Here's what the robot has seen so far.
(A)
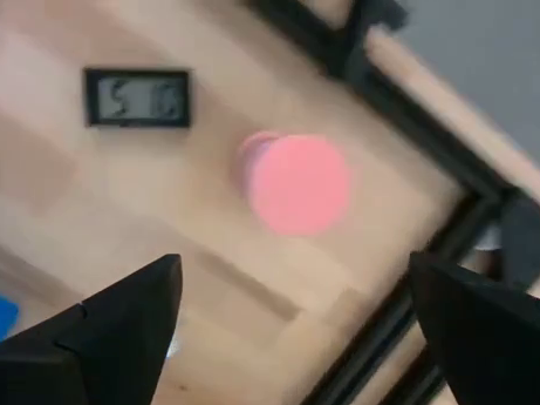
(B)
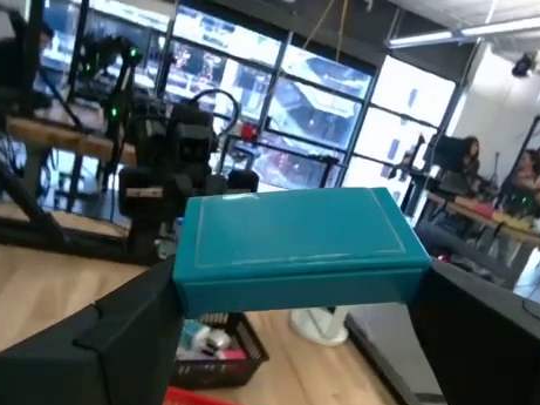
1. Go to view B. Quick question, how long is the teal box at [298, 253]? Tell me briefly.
Maybe 6.2 cm.
